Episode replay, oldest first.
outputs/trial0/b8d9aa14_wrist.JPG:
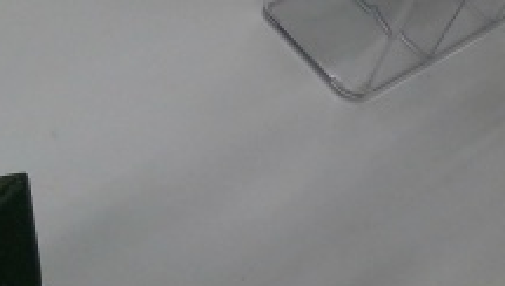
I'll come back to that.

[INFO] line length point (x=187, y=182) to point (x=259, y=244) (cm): 3.2
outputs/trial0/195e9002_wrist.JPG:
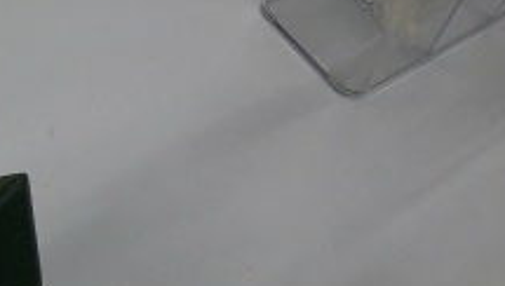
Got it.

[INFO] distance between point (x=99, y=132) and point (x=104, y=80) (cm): 2.3
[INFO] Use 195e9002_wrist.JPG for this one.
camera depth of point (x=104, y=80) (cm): 18.4
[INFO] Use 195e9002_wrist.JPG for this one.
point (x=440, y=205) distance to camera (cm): 17.2
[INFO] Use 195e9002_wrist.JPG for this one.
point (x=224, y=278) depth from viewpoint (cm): 14.9
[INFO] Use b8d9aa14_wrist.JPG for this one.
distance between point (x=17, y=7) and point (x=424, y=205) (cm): 16.8
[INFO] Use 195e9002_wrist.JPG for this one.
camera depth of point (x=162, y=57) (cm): 19.4
